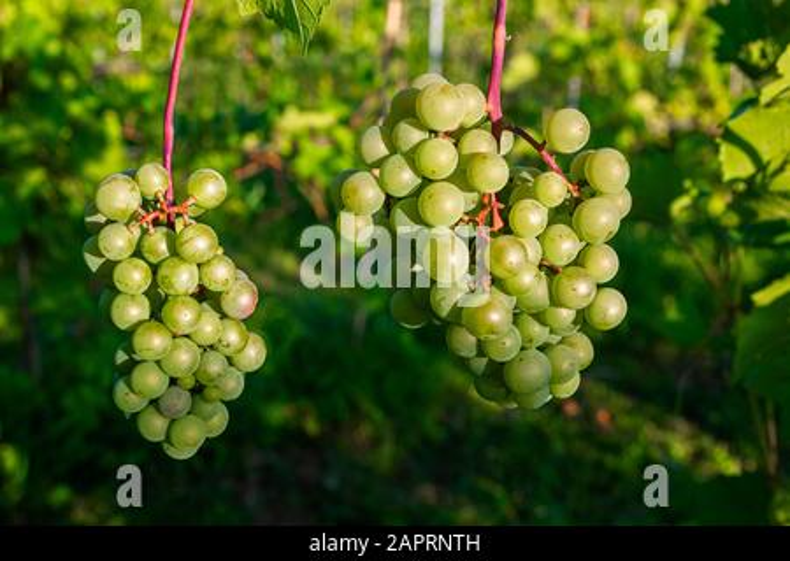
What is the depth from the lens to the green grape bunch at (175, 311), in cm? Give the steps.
Edges: (138, 168), (196, 453)
Real size across the line of sight ≈ 11.0 cm
Size in the image = sqrt((196 - 138)^2 + (453 - 168)^2) = 291 px
Focal length ≈ 2240 px
Distance from the camera = focal length * real size / size in the image = 2240 * 11.0 / 291 = 84.7 cm
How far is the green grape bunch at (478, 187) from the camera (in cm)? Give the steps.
Edges: (480, 89), (482, 395)
Real size across the line of sight ≈ 11.4 cm
Size in the image = sqrt((482 - 480)^2 + (395 - 89)^2) = 306 px
Distance from the camera = focal length * real size / size in the image = 2240 * 11.4 / 306 = 83.5 cm
